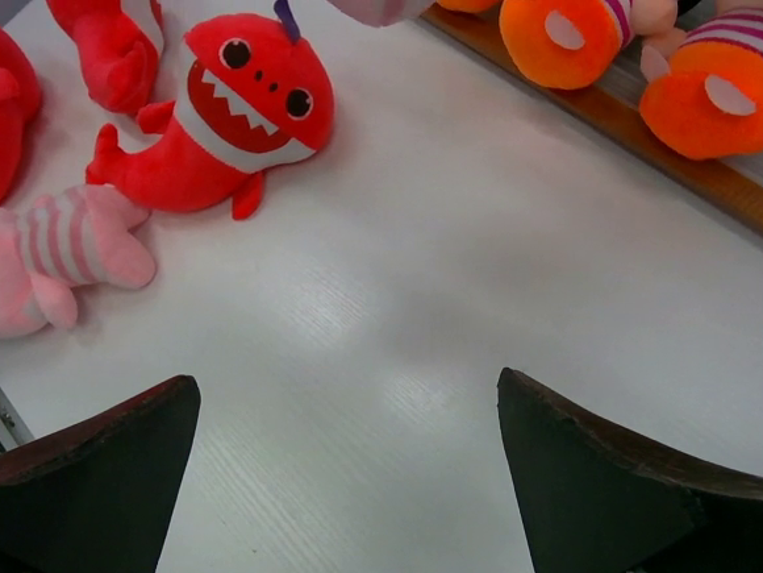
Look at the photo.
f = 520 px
Operator: After mirroring the image top-to-bottom, is the orange-footed striped doll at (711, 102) on the right or left side?
Robot: right
Operator: Which sideways error, right or left from the camera's view, does the gripper have when the red shark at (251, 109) is the reference?
Robot: right
Operator: If the items were listed from top to bottom as they appear in the image, would the orange-footed striped doll come after the pink striped toy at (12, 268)?
Robot: no
Operator: Would a coin placed midway between the pink striped toy and the red shark be on the right of the red shark in the photo?
Robot: no
Operator: If a vertical line swept across the image from right to left, which would it hit last: the pink striped toy or the orange-footed striped doll?
Robot: the pink striped toy
